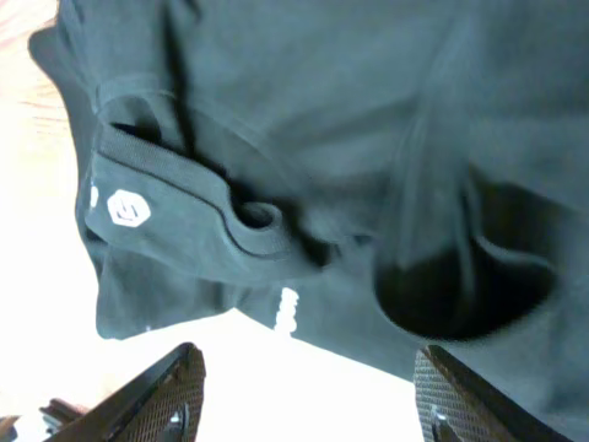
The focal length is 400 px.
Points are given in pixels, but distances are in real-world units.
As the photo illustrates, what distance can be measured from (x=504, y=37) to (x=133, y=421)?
0.15 meters

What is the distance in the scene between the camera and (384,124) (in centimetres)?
16.5

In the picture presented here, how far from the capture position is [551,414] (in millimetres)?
163

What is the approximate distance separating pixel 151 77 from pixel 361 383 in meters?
0.21

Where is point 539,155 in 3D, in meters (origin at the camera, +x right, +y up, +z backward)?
(0.087, 0.023, -0.137)

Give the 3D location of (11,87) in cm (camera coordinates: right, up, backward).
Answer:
(-22.8, 10.7, -32.6)

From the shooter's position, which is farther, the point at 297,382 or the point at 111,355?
the point at 111,355

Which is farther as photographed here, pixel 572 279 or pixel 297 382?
pixel 297 382

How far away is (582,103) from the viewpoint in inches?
4.99

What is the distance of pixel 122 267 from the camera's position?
0.24m

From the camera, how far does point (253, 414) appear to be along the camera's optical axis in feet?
1.03

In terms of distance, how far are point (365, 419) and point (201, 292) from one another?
0.437 feet

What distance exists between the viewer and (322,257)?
17.7cm

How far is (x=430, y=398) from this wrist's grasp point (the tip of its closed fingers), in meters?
0.03

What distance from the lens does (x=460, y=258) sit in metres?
0.15

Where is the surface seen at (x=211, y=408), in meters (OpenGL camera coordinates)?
(-0.070, -0.160, -0.342)

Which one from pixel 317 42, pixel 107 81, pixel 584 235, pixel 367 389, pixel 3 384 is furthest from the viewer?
pixel 3 384

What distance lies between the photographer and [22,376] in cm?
55.1

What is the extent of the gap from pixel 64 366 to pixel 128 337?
11.38 inches

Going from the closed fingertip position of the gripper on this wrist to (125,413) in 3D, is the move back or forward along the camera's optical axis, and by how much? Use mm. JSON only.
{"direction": "back", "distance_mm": 34}

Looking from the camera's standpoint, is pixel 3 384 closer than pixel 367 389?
No

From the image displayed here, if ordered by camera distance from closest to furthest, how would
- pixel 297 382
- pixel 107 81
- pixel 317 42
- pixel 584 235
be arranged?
pixel 584 235 → pixel 317 42 → pixel 107 81 → pixel 297 382

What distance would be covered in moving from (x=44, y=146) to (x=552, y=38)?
35.4 cm

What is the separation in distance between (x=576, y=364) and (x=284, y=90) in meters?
0.17

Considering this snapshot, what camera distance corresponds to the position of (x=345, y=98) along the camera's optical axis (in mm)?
173

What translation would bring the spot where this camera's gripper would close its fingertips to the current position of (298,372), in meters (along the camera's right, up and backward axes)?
(0.000, -0.069, -0.177)

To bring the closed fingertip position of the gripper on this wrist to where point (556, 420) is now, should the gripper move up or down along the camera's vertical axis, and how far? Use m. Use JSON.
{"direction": "down", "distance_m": 0.050}
